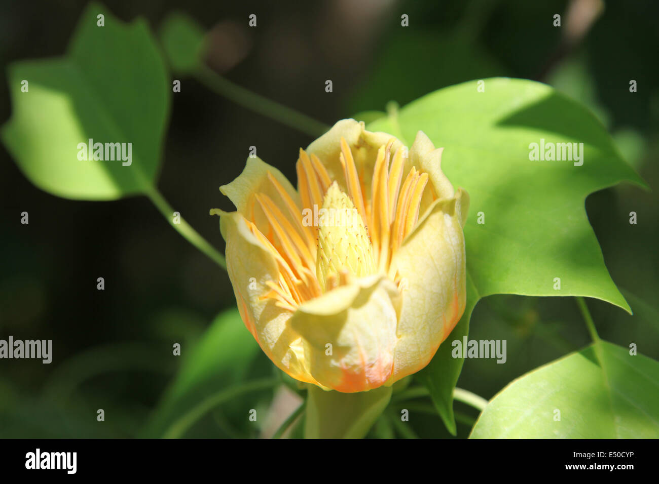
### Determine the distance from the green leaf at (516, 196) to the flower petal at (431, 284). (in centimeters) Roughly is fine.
It comes to 4 cm.

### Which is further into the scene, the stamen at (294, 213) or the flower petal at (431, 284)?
I think the stamen.

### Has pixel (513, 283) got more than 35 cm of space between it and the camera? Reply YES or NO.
NO

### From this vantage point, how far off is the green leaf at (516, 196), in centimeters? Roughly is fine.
The depth is 18 cm.

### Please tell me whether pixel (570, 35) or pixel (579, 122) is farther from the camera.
The more distant is pixel (570, 35).

